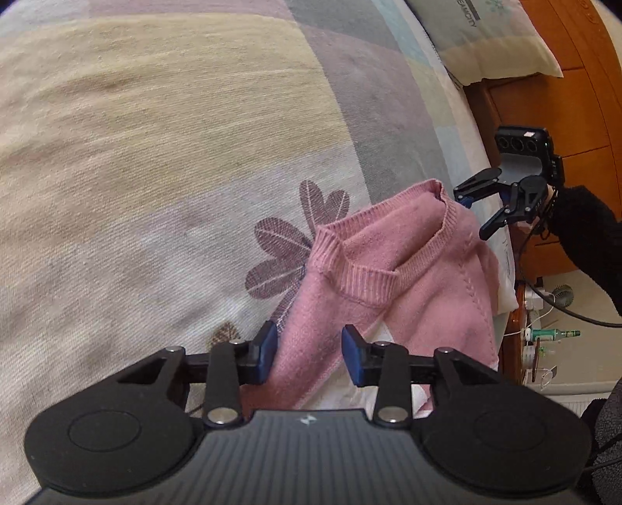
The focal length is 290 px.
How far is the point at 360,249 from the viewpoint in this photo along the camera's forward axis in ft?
0.65

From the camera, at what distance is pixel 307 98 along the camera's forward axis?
7.35 inches

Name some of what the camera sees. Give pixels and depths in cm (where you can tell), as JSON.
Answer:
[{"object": "pink knit sweater", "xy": [389, 280], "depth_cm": 20.0}, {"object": "pillow", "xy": [486, 39]}, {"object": "patchwork bedspread", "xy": [156, 155], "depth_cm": 11.5}]

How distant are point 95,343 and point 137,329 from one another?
0.02 m

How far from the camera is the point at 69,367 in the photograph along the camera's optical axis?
0.08 meters

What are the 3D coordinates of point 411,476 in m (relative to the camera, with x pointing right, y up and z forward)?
(0.019, -0.040, 0.041)

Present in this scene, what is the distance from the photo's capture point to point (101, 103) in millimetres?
93

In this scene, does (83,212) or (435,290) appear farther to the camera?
(435,290)

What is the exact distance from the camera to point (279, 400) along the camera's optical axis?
12.9 cm

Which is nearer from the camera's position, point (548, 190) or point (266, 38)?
point (266, 38)

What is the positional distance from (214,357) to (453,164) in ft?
1.51

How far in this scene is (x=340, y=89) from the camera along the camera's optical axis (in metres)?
0.21

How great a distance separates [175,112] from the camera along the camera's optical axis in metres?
0.12

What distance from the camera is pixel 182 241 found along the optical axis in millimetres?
123

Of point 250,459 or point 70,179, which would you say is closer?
point 250,459

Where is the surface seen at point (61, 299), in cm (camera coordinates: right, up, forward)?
(-9.6, -1.4, 8.1)

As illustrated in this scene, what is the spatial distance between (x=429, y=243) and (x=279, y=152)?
171 millimetres

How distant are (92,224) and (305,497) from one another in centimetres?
11.8
